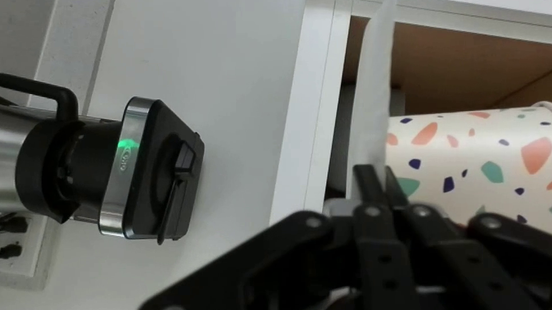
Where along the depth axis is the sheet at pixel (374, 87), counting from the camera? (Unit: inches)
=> About 7 inches.
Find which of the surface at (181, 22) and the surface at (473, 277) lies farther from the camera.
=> The surface at (181, 22).
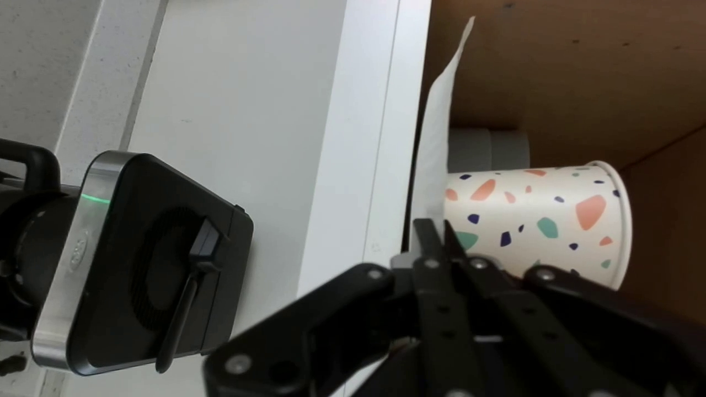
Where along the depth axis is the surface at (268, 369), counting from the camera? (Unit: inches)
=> About 3 inches.
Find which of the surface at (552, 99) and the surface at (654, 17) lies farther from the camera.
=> The surface at (552, 99).
